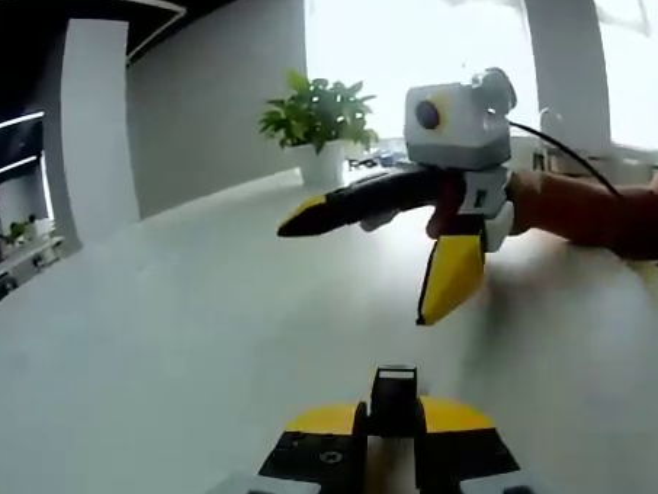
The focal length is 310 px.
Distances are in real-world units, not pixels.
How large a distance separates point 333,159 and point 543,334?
826 mm

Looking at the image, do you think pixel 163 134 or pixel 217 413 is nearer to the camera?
pixel 217 413

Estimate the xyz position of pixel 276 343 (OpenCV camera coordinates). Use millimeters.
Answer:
(-38, 66, 204)

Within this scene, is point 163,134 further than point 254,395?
Yes

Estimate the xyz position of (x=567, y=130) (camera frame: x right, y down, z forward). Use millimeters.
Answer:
(1661, -881, 1601)

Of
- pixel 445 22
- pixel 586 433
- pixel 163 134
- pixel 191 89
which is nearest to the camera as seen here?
pixel 586 433

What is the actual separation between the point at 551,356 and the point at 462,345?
5.7 centimetres

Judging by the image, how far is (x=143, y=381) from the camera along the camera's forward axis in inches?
6.90

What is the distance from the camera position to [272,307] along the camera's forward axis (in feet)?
0.83

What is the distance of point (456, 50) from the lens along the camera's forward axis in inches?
71.27

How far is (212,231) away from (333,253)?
307mm

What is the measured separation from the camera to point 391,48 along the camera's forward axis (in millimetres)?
1982

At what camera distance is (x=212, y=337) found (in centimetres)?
22.0

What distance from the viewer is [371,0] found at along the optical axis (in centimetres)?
187.8

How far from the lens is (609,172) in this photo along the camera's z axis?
1516mm

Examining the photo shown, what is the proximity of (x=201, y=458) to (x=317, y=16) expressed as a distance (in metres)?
2.82

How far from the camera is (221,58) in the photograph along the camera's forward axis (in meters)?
2.28

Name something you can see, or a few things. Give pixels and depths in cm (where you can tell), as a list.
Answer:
- bright window (411, 38)
- bare white table (121, 372)
- potted plant (320, 125): 81.5 cm
